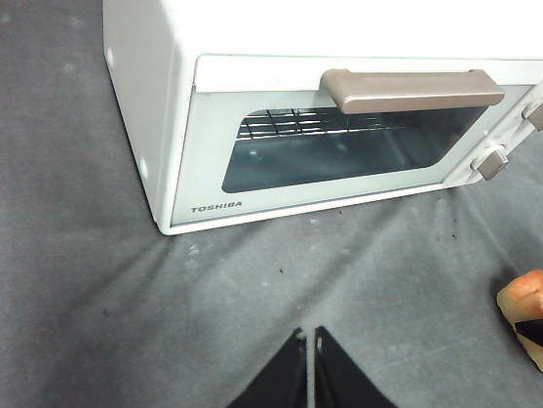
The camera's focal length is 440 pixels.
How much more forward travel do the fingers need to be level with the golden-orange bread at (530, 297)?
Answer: About 26.9 centimetres
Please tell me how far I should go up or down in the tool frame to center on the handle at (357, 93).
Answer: Up by 5.9 centimetres
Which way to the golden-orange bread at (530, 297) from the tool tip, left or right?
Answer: Right
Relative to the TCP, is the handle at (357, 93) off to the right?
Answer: Yep
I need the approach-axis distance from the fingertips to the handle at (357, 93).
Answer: About 14.7 centimetres
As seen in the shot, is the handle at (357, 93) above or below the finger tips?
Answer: Above
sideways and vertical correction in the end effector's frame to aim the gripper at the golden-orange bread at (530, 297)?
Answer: Right by 21.3 centimetres, then down by 13.7 centimetres
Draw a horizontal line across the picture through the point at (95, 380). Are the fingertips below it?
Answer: Nope
